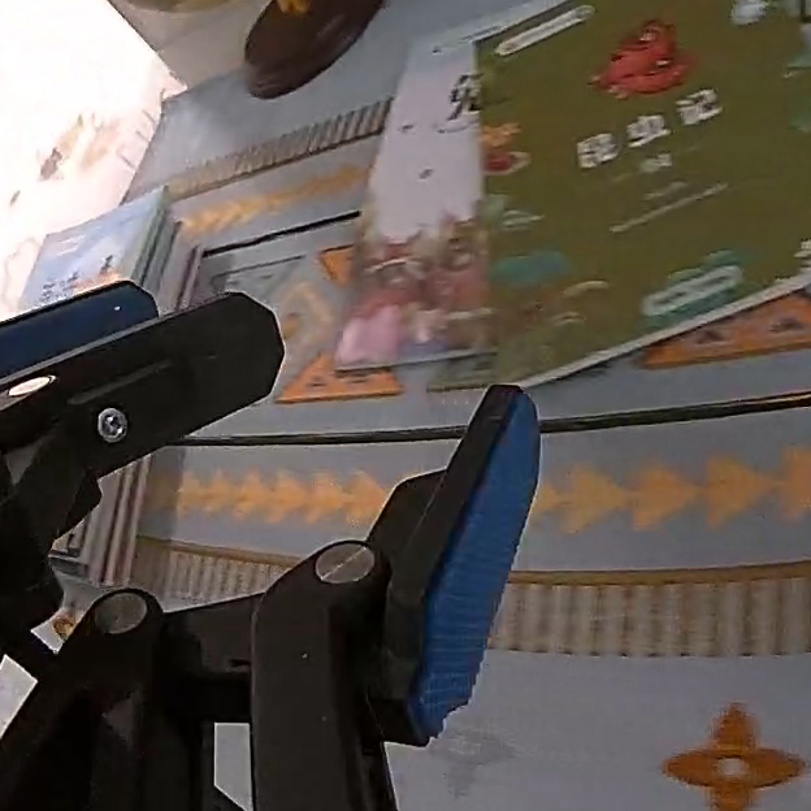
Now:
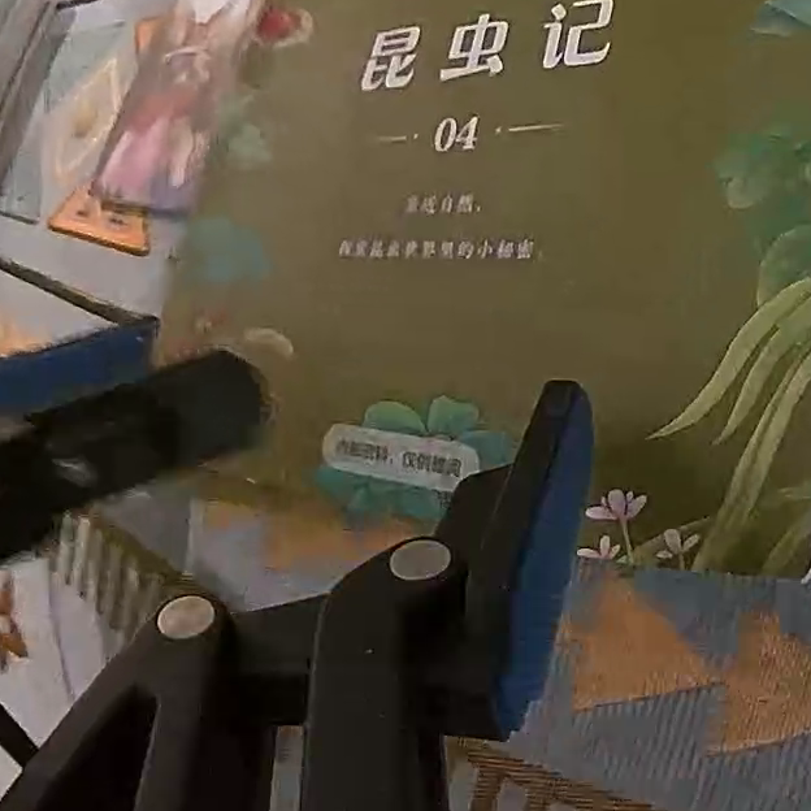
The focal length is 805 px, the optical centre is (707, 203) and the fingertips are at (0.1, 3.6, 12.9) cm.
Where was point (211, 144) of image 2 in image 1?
[446, 312]
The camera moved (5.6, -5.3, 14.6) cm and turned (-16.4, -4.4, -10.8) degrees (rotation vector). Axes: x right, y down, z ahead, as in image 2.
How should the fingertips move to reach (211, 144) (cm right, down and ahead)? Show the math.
Match in image 1: (446, 312)
Lens distortion: too large to triangulate
Estimated depth ≈ 18.6 cm
Right of the camera ≈ -13.3 cm
Down from the camera ≈ -1.6 cm
Offset = (right, down, depth) - fingertips = (-13.3, -1.6, 18.6) - (0.1, 3.6, 12.9) = (-13.4, -5.2, 5.7) cm
Between the fingers? no
